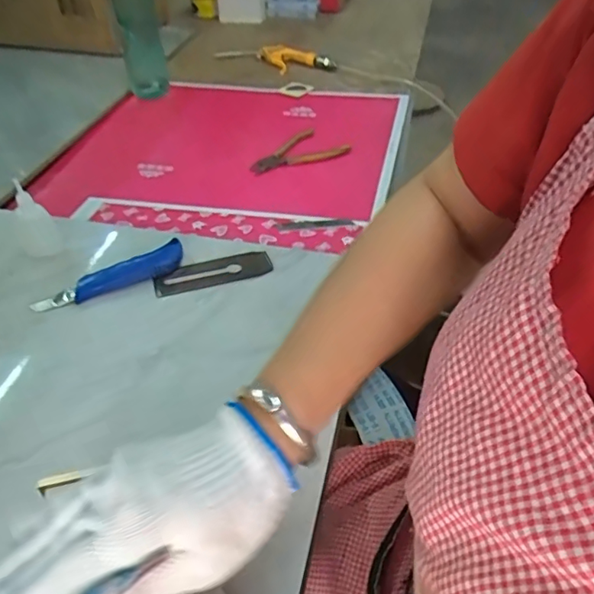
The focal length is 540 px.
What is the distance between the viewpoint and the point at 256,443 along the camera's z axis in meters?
0.285

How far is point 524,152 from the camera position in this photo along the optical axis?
0.894ft

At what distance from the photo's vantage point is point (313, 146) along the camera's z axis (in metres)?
0.854

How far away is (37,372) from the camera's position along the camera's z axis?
0.492 meters

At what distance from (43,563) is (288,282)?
389mm

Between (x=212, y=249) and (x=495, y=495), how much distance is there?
20.53 inches

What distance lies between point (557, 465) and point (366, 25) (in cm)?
129.3

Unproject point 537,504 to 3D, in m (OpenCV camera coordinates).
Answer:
(0.073, 0.063, 0.161)

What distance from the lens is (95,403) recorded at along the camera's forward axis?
48.0 cm

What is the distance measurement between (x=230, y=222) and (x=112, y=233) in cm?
14.9

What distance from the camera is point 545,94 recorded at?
254 mm

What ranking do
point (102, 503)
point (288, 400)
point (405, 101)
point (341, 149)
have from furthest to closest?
1. point (405, 101)
2. point (341, 149)
3. point (288, 400)
4. point (102, 503)

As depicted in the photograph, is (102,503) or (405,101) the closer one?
(102,503)

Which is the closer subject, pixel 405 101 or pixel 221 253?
pixel 221 253

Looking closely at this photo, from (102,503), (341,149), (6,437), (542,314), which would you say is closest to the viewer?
(542,314)

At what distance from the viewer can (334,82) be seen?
1065mm

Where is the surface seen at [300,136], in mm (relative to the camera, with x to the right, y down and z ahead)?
(4, -253, 872)

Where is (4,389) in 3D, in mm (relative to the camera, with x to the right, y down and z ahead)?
(-265, 84, 478)

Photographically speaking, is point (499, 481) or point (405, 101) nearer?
point (499, 481)

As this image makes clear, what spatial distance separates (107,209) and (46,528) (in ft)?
1.754

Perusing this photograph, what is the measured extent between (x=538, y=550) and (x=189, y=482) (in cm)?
16.8

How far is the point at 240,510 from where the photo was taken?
0.870 ft

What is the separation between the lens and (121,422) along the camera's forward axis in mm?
467
